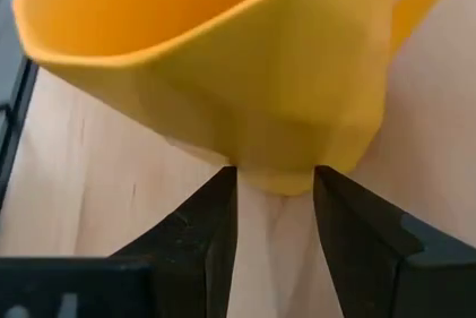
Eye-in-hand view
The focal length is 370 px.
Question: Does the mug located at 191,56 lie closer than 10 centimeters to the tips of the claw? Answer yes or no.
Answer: Yes.

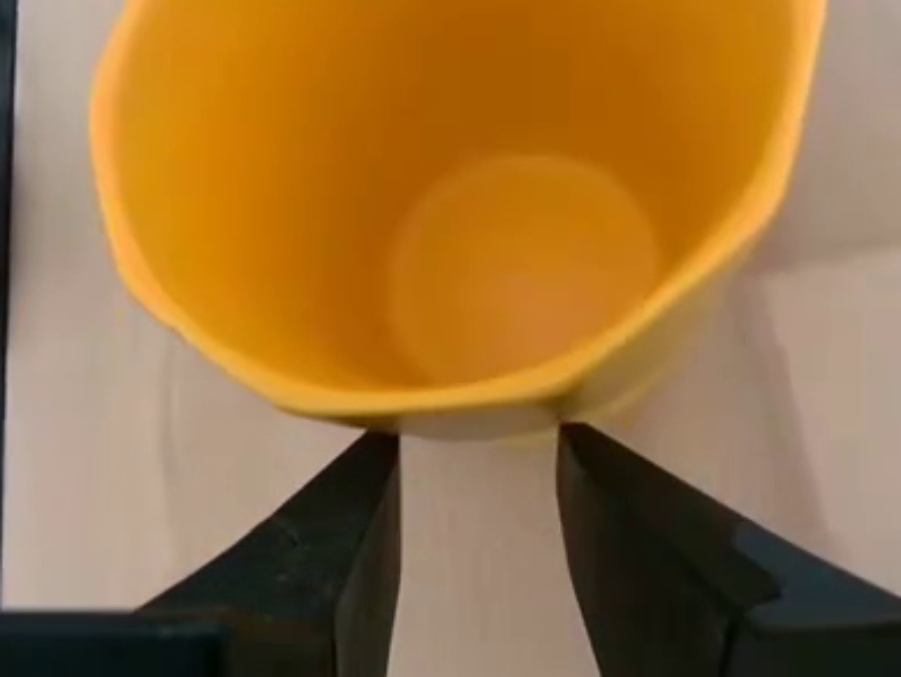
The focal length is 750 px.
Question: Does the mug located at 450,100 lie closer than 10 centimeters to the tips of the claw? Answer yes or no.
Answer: Yes.

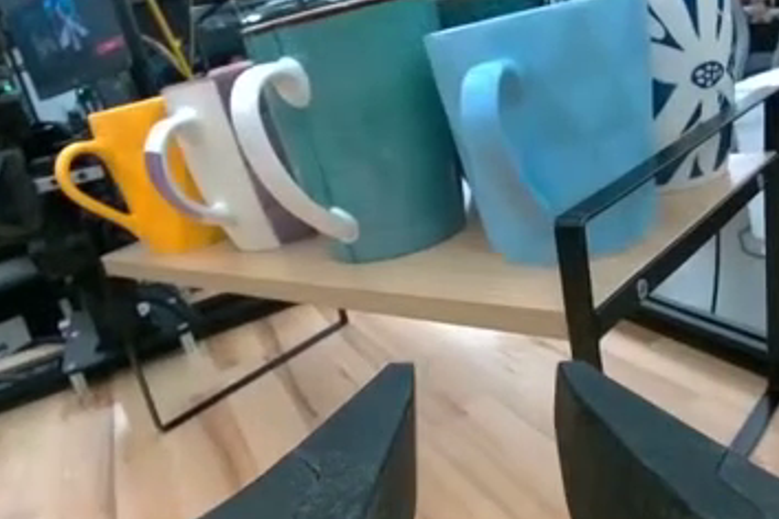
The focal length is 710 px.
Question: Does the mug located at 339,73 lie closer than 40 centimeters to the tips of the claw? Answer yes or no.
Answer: Yes.

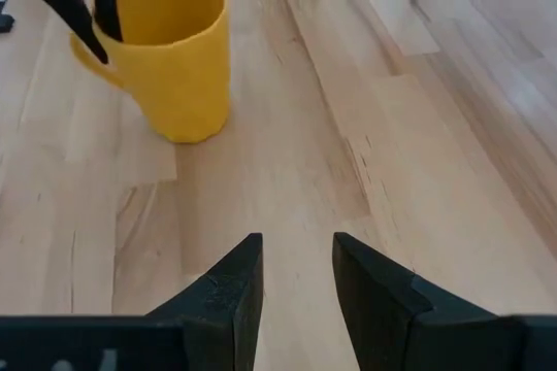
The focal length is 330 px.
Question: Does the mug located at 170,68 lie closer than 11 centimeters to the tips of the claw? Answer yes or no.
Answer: No.

